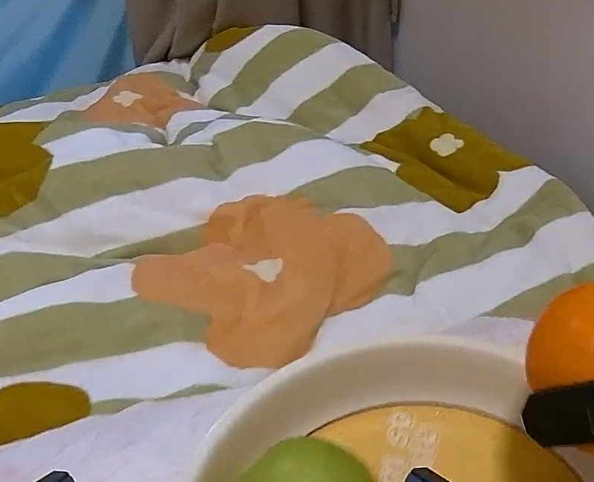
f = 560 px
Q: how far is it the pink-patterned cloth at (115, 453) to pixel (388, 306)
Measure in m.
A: 0.40
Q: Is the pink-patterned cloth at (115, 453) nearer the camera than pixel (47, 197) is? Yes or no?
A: yes
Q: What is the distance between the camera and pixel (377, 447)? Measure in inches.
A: 9
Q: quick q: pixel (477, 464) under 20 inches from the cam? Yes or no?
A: yes
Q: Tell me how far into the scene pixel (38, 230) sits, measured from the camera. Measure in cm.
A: 65
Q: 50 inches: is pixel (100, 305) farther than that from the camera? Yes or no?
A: no
